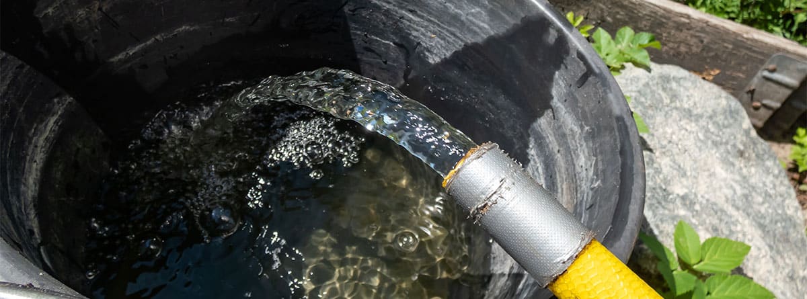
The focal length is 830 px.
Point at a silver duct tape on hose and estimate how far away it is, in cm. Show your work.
Pixel: (518, 212)
Edge pixels: (463, 160), (569, 263)
Size in pixels = sqrt((569 - 463)^2 + (263 - 160)^2) = 148 px
Actual size: about 7.3 cm
Distance from the camera = focal length * actual size / size in pixels = 830 * 7.3 / 148 = 40.9 cm
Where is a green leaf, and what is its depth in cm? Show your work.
Pixel: (721, 255)
Edge pixels: (693, 266), (750, 246)
Size in pixels = sqrt((750 - 693)^2 + (266 - 246)^2) = 60 px
Actual size: about 4.0 cm
Distance from the camera = focal length * actual size / size in pixels = 830 * 4.0 / 60 = 55.3 cm
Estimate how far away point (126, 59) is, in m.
0.543
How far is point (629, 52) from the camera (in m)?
0.659
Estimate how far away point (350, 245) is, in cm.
57.5
